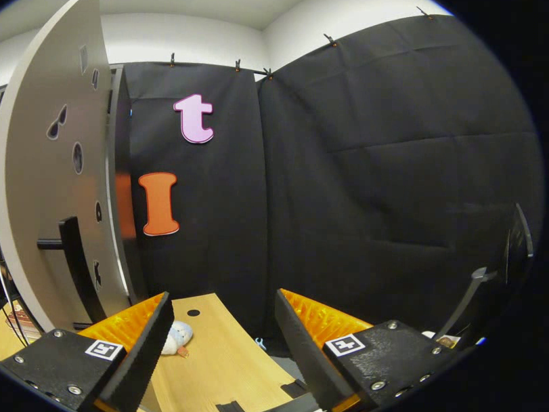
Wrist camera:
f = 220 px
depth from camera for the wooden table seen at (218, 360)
That's 0.454 m.
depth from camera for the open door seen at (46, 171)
That's 0.096 m.
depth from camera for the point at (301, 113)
That's 0.929 m.
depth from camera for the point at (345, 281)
That's 0.812 m.
